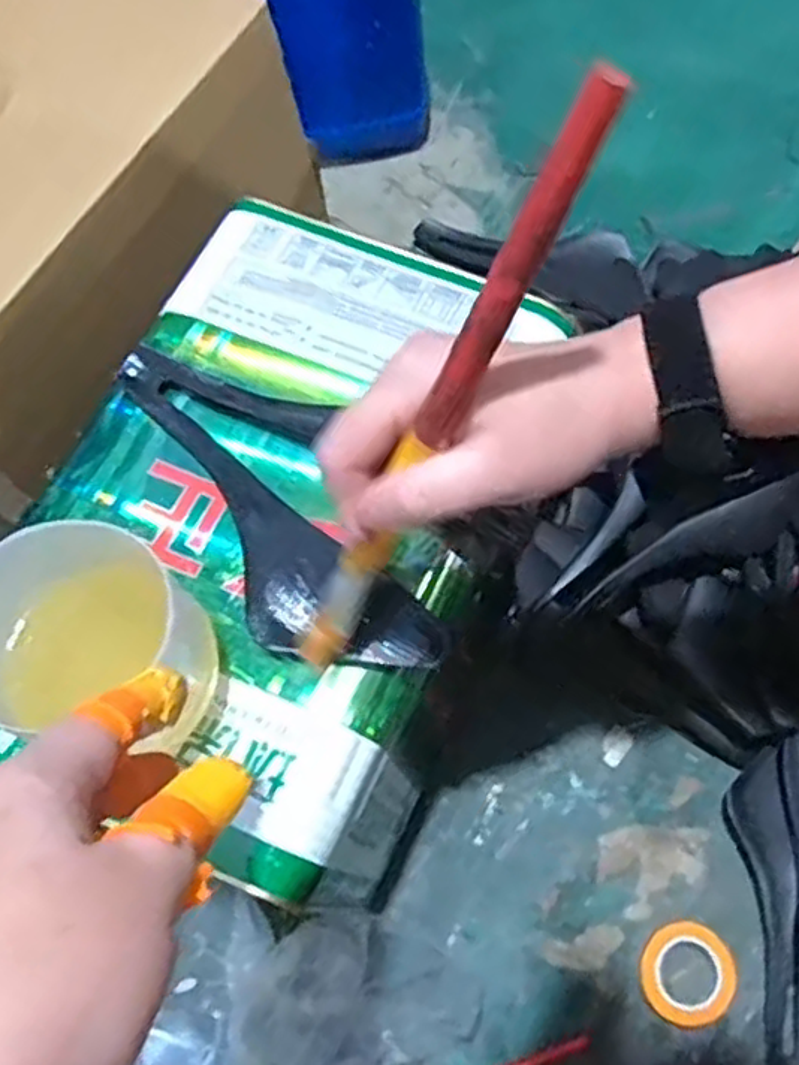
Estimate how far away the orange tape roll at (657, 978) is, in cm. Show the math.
Edges: (688, 920), (688, 1030)
Real size across the line of sight ≈ 7.3 cm
Size in pixels = 1030 − 920 = 110 px
Focal length ≈ 890 px
Depth = focal length × real size ÷ size in pixels = 890 × 7.3 ÷ 110 = 59.1 cm
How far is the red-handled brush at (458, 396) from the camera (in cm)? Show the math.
Edges: (620, 69), (311, 662)
Real size across the line of sight ≈ 23.7 cm
Size in pixels = √((620 − 311)² + (662 − 69)²) = 669 px
Depth = focal length × real size ÷ size in pixels = 890 × 23.7 ÷ 669 = 31.5 cm
